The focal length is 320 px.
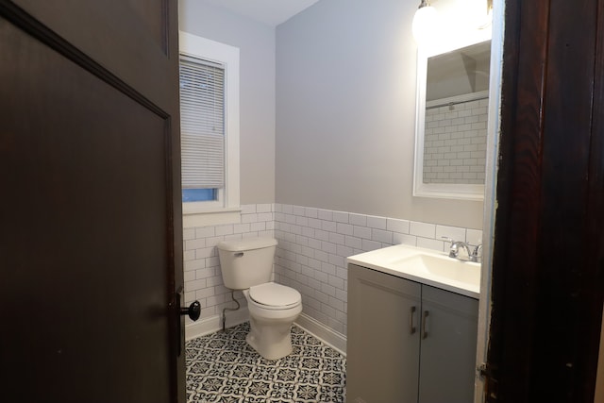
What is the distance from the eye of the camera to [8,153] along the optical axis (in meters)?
0.30

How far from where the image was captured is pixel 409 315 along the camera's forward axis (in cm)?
146

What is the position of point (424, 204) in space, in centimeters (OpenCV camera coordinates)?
(71, 2, 188)

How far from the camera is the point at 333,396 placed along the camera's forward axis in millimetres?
1928

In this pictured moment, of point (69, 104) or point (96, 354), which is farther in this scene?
point (96, 354)

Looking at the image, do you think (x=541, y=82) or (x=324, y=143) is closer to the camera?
(x=541, y=82)

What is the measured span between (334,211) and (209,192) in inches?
42.8

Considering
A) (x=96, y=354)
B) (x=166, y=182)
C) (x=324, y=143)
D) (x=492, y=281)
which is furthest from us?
(x=324, y=143)

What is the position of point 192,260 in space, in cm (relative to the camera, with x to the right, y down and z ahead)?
(-87, 47, 257)

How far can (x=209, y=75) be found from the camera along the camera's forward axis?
2580 millimetres

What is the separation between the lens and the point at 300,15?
8.51ft

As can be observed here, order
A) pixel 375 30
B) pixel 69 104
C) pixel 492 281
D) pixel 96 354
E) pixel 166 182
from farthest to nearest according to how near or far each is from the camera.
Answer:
pixel 375 30 → pixel 166 182 → pixel 492 281 → pixel 96 354 → pixel 69 104

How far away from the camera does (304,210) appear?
2676 mm

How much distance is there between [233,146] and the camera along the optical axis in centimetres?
271

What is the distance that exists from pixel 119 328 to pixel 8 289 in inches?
10.6

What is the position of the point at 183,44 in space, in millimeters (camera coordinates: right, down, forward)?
(-875, -1157, 2387)

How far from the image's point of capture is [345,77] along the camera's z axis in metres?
2.28

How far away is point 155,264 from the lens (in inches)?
28.3

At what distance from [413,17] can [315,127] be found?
0.99 meters

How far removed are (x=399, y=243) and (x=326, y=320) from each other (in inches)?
36.9

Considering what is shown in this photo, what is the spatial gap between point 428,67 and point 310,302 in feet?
6.24

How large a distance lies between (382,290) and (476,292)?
0.43 meters

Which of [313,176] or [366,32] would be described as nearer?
[366,32]
